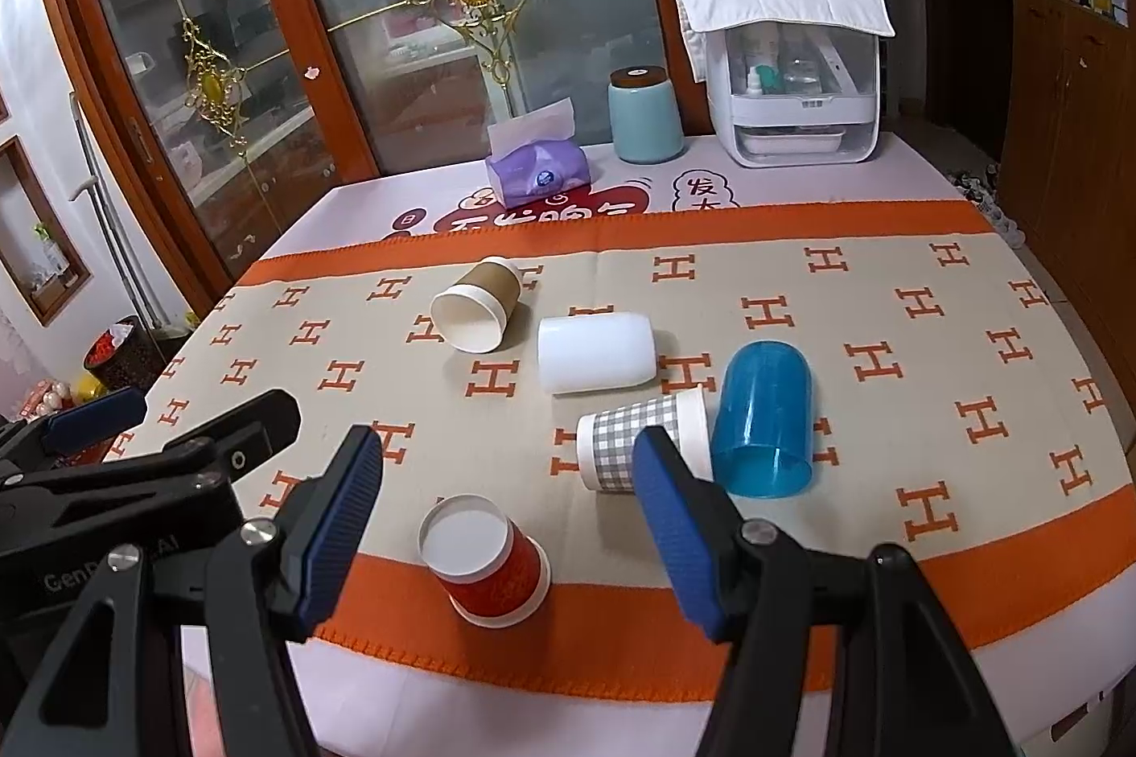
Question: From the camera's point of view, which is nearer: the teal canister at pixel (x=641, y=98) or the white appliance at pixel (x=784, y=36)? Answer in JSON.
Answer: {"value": "white appliance"}

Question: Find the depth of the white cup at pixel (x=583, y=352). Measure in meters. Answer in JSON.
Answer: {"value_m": 0.380}

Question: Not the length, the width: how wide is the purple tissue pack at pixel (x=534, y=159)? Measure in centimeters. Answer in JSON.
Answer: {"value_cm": 13.3}

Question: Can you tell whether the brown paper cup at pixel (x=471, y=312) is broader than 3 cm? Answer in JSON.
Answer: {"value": true}

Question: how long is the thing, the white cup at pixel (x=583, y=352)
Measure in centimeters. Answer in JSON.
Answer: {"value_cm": 9.2}

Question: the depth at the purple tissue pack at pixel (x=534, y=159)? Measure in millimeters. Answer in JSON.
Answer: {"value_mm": 684}

